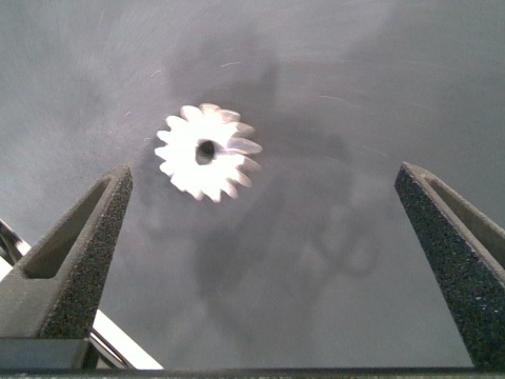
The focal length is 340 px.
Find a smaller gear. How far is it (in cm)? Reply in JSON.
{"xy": [208, 147], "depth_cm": 18.1}
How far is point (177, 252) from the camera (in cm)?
23.4
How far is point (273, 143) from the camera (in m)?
0.207
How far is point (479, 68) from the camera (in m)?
0.190
